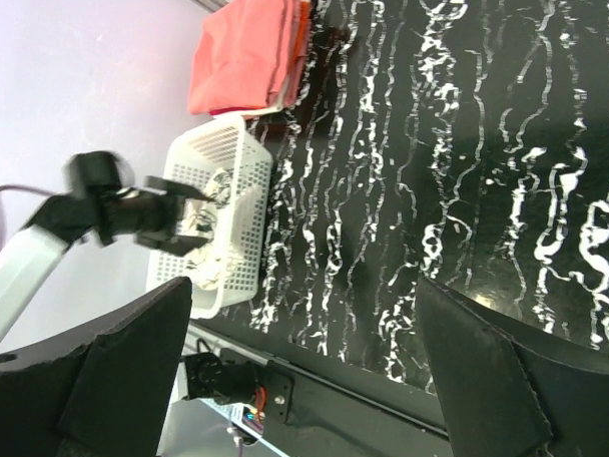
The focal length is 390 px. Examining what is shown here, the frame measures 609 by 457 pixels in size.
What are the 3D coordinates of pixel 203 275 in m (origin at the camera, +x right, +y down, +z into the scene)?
(-0.211, 0.098, 0.824)

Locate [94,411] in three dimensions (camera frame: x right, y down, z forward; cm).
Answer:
(-4.5, 3.9, 8.2)

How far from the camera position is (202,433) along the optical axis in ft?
2.44

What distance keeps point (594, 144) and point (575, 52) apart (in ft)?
0.35

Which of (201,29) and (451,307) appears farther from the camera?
(201,29)

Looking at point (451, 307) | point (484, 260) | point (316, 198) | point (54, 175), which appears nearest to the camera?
point (451, 307)

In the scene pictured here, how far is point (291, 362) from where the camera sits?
0.62 meters

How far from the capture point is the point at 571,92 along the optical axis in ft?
1.36

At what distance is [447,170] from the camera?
1.627ft

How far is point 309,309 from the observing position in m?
0.61

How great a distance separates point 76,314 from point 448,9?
2.688ft

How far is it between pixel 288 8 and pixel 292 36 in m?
0.04

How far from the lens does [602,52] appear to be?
1.314 ft

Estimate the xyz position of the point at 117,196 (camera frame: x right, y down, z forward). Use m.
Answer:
(-0.272, -0.046, 0.571)

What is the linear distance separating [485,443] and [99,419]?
0.292ft

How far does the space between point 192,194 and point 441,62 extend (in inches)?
16.75

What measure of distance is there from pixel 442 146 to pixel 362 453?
0.41 m

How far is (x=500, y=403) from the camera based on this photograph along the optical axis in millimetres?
85

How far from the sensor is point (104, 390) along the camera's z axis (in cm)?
8.6

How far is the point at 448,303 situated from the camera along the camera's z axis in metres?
0.12

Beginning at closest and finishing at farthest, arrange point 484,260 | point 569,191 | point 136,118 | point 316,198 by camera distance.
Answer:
point 569,191
point 484,260
point 316,198
point 136,118

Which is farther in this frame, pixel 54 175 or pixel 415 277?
pixel 54 175

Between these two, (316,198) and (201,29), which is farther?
(201,29)
